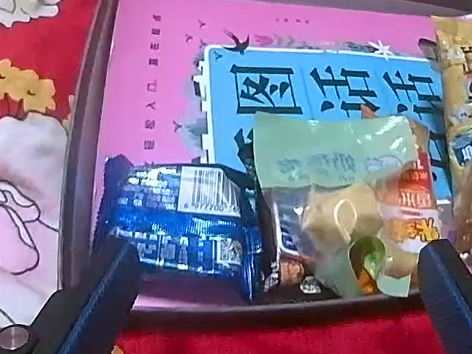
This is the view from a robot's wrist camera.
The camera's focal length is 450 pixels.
Moving the green bag at pixel column 329, row 167 away from the photo's centre by pulling: which side is the puller on, right or left? -> Right
Poking the tall yellow packet at pixel column 465, row 93 so it drifts away from the blue packet at pixel column 175, row 218: left or right side, as the camera sees it? -> Left
If x increases rightward in the image, is the image x of the blue packet at pixel column 175, row 218 minus the image x of the tall yellow packet at pixel column 465, row 93 negative or positive? -> Negative
